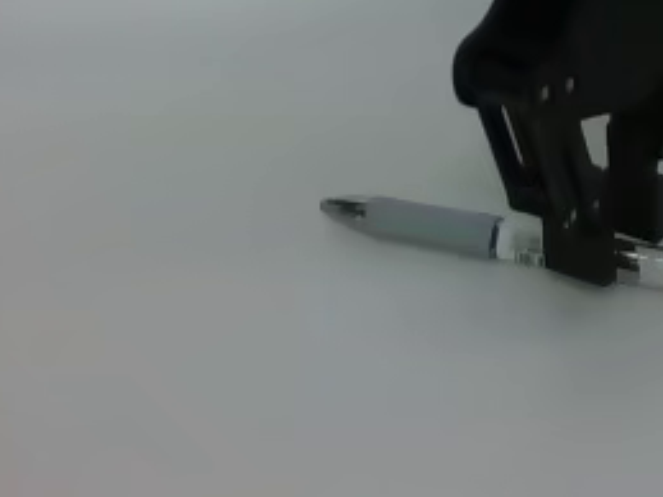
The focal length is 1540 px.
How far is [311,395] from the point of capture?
1.326 ft

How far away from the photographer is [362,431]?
393 millimetres

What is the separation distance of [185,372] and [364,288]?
0.05 m

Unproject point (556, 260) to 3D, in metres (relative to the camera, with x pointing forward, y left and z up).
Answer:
(0.414, -0.060, -0.003)

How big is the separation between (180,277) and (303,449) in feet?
0.25

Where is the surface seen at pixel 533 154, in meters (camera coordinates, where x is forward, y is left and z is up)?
(0.383, -0.050, 0.023)

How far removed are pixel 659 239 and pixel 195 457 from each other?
0.459 ft

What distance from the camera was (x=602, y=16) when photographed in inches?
14.23

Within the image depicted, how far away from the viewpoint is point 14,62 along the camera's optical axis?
0.54m

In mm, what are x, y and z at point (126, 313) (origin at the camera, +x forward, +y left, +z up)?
(436, 56, -17)

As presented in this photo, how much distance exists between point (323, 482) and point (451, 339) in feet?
0.18

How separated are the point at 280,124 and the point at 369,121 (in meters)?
0.03

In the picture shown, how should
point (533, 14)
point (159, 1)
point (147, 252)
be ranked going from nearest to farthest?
point (533, 14) → point (147, 252) → point (159, 1)

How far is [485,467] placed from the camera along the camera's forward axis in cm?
37.8

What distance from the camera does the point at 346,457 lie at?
387 mm

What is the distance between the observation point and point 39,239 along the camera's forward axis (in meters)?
0.47

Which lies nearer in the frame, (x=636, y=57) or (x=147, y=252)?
(x=636, y=57)

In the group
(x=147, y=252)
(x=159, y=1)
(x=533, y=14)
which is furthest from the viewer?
(x=159, y=1)

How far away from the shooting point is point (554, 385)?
1.300 ft

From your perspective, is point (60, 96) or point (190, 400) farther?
point (60, 96)

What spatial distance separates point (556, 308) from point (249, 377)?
84 millimetres

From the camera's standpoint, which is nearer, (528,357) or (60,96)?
(528,357)

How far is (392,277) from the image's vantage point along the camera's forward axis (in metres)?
0.43
